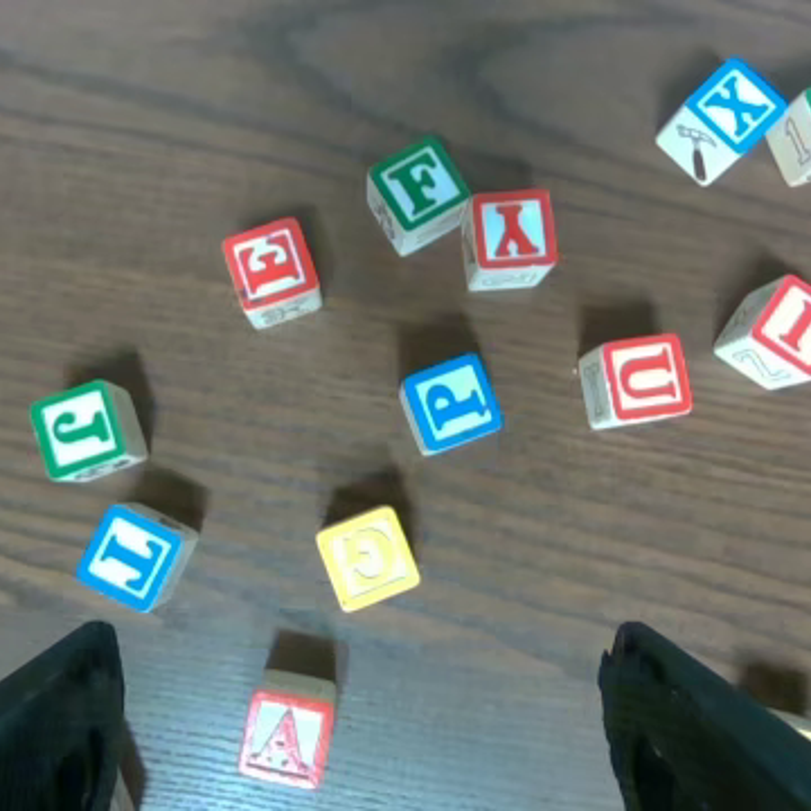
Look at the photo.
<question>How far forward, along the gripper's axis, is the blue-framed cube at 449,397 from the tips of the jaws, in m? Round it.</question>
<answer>0.17 m.</answer>
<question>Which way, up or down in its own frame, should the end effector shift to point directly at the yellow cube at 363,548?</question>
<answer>For pointing at the yellow cube at 363,548, the required vertical shift in the gripper frame is down.</answer>
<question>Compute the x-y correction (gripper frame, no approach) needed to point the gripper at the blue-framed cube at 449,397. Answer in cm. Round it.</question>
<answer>It's 3 cm to the right and 4 cm down.</answer>
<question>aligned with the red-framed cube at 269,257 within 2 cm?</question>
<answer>No.</answer>
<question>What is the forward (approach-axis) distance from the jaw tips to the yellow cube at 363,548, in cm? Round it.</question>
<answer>About 14 cm.</answer>
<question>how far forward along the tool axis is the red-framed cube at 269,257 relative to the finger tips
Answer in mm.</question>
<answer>That'd be 201 mm.</answer>
